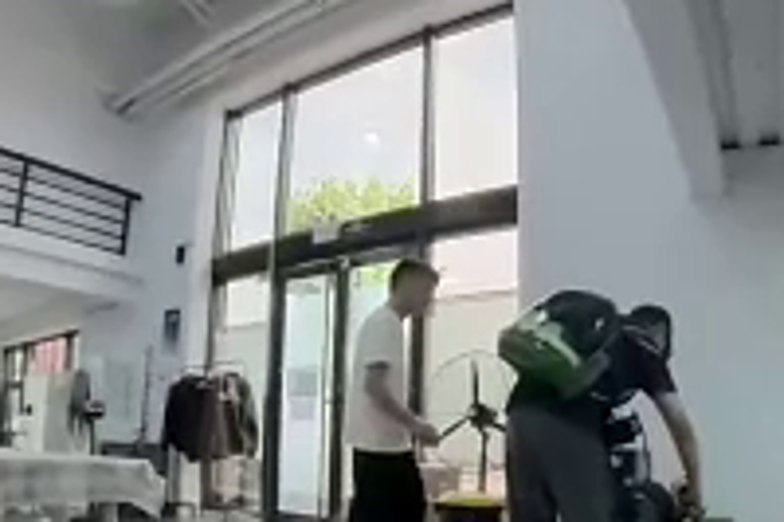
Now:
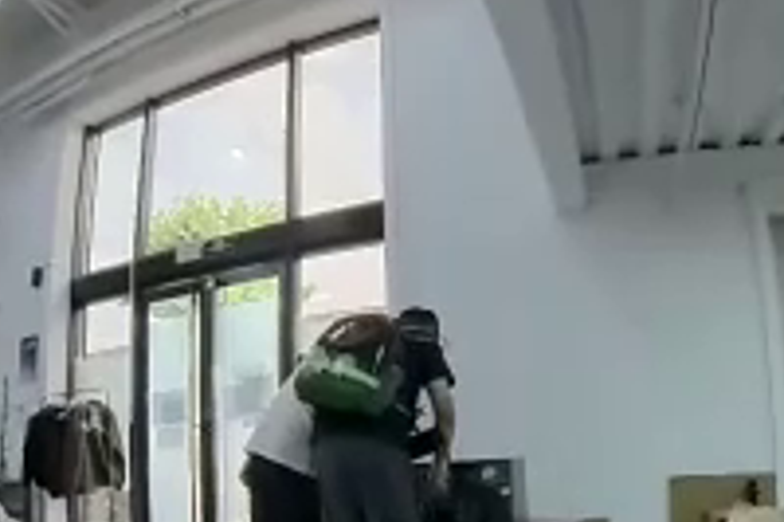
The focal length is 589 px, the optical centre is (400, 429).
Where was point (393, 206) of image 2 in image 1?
[527, 190]
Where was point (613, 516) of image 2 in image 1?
[738, 515]
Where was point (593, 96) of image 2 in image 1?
[732, 83]
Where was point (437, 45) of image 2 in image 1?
[572, 30]
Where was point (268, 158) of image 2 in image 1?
[404, 142]
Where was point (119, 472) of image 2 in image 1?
[252, 441]
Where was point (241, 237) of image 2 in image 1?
[377, 219]
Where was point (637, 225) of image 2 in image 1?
[777, 216]
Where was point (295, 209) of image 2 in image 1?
[430, 193]
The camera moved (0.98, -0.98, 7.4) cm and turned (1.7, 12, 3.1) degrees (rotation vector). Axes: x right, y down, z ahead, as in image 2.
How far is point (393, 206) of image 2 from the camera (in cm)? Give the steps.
In image 1: (527, 190)
Lens distortion: too large to triangulate
Depth ~ 384.7 cm
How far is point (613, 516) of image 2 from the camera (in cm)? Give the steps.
In image 1: (738, 515)
Lens distortion: too large to triangulate
Depth ~ 332.3 cm
